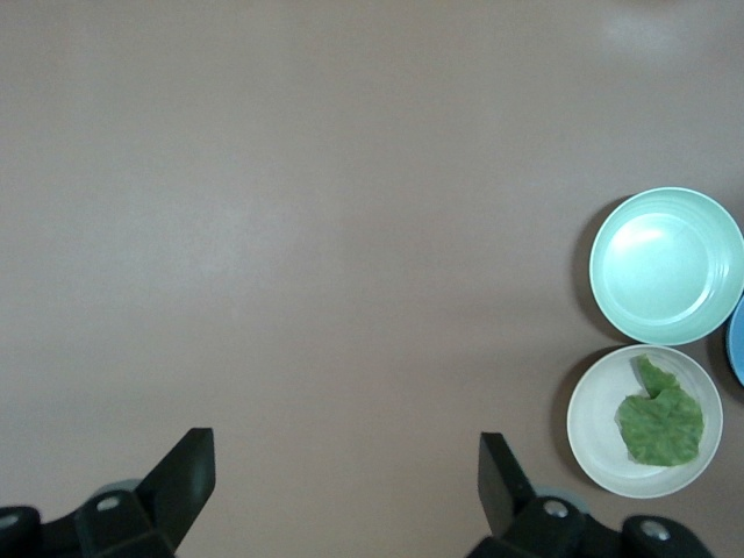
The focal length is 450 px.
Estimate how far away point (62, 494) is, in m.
0.59
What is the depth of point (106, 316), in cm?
58.2
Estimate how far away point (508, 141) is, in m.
0.57
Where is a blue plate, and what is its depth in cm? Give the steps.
Position in the image: (667, 250)
Edge pixels: (666, 187), (666, 344)
Span in the image = 344 - 187 = 157 px
Actual span ≈ 19.7 cm
Distance from the camera = focal length × actual span / span in the image = 450 × 19.7 / 157 = 56.5 cm
